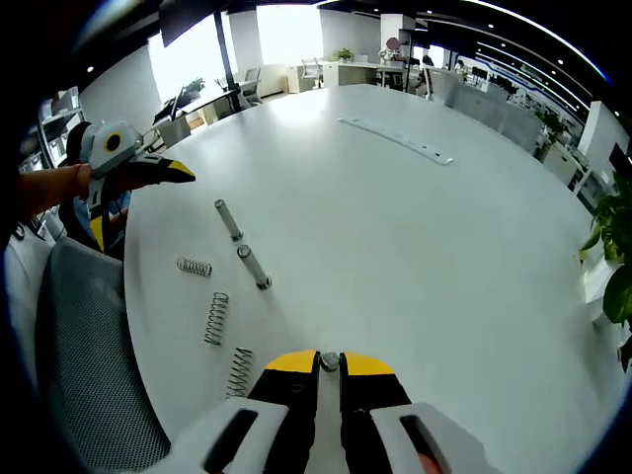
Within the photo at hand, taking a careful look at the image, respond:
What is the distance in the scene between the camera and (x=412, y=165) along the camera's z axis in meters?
0.322

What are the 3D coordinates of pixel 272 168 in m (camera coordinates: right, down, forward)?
(-0.091, -0.144, 0.330)

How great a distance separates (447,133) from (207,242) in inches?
23.84

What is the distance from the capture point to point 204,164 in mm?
375

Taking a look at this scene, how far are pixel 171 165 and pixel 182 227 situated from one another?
9.7cm

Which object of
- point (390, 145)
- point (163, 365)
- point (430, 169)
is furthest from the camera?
point (390, 145)

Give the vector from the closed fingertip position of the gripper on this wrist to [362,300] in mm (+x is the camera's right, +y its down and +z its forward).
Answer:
(31, -17, 65)

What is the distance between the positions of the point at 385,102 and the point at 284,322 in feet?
2.538

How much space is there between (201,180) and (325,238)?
286 mm

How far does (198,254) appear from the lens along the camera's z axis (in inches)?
9.15

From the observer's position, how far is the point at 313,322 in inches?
7.11

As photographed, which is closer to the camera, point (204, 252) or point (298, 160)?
point (204, 252)

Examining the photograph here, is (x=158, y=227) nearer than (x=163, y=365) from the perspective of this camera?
No

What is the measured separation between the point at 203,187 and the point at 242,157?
102 millimetres

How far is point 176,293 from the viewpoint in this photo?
20.0 centimetres

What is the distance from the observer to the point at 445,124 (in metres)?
0.478

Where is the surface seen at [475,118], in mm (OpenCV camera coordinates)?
(663, -595, 597)

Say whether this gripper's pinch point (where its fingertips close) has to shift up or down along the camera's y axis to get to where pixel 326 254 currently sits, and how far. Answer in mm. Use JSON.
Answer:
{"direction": "up", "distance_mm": 60}

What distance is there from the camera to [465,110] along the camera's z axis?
2.021ft

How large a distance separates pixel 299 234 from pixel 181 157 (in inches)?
18.76

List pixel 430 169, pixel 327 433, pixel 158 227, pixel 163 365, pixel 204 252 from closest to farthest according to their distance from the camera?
pixel 327 433 → pixel 163 365 → pixel 204 252 → pixel 158 227 → pixel 430 169

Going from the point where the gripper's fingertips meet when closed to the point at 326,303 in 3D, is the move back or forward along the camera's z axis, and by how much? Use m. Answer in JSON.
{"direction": "forward", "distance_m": 0.065}

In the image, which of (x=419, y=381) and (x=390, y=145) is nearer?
(x=419, y=381)

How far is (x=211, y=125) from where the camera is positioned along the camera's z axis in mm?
564

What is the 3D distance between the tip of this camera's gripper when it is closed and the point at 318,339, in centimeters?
4.9

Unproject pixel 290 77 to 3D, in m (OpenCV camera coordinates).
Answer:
(-0.728, -3.722, 3.244)

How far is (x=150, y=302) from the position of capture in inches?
7.58
